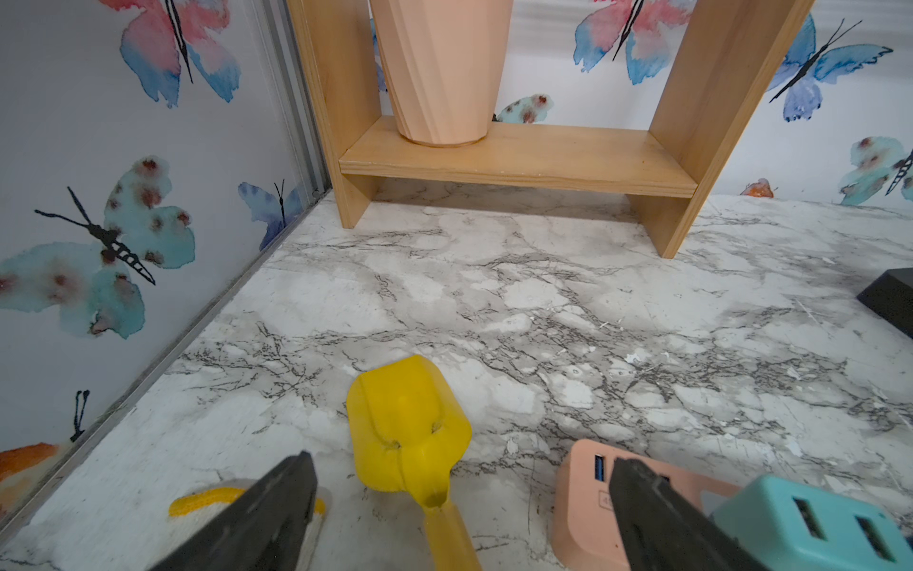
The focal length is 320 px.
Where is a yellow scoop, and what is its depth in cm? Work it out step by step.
Location: (408, 426)
Opposite edges: (357, 476), (458, 461)
Size in pixels = √((458 - 357)² + (476 - 461)²) = 102 px
True size ≈ 5.3 cm
Depth = focal length · true size / size in pixels = 320 · 5.3 / 102 = 16.6 cm
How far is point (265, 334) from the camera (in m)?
0.254
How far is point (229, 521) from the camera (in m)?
0.069
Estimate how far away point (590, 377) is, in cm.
23.5
